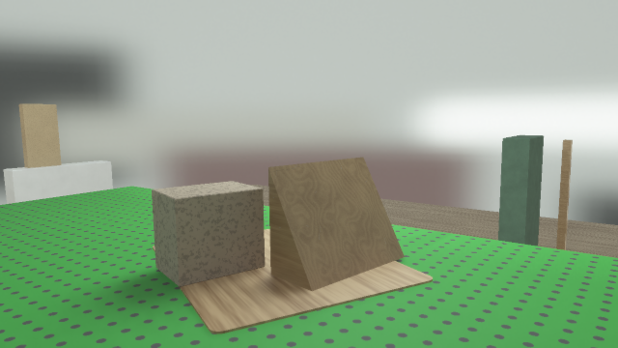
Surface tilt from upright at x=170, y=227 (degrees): 0
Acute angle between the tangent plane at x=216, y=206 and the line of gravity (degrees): 0
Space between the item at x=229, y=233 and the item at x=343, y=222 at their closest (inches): 0.9
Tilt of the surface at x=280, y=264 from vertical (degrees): 0
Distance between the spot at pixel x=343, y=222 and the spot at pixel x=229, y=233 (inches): 4.8
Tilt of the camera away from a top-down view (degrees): 83
